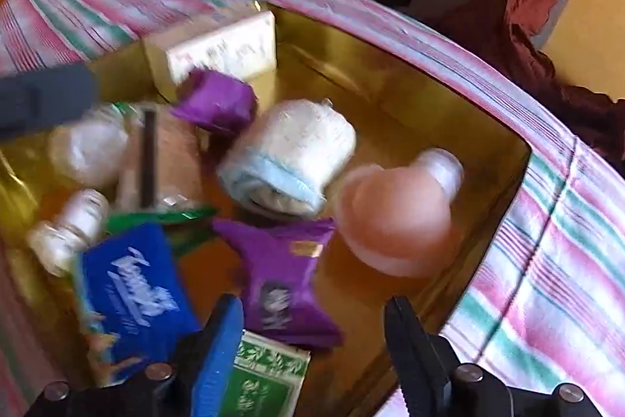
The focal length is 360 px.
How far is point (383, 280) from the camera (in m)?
0.200
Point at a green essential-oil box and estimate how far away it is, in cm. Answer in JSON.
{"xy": [251, 407], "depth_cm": 11.8}
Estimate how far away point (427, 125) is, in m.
0.267
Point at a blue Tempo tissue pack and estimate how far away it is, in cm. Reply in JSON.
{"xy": [133, 291], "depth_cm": 14.2}
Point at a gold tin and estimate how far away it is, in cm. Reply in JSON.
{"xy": [372, 64], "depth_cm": 27.2}
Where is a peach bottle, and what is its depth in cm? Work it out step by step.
Position in the image: (396, 210)
Edge pixels: (334, 207), (451, 215)
Size in the image = √((451 − 334)² + (215 − 207)²) = 117 px
Physical size ≈ 6.3 cm
Distance = focal length × physical size ÷ size in the image = 360 × 6.3 ÷ 117 = 19.4 cm
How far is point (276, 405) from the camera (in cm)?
12.0
